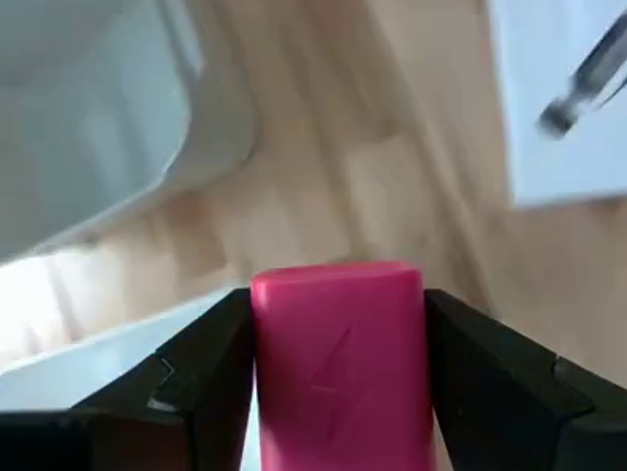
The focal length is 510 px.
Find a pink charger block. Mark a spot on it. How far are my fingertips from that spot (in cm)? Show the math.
Where the fingertips would meet: pixel (350, 317), depth ≈ 11.0 cm
Pink charger block: pixel (338, 370), depth ≈ 9.2 cm
Forward = object depth - fingertip depth = 9.2 - 11.0 = -1.8 cm
Right of the fingertips ≈ -0.4 cm
Down from the fingertips ≈ 0.7 cm
Distance = sqrt(forward^2 + right^2 + down^2) = sqrt((-1.8)^2 + (-0.4)^2 + 0.7^2) = 2.0 cm
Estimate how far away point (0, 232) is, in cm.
32.0
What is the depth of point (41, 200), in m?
0.35
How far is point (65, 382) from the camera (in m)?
0.27
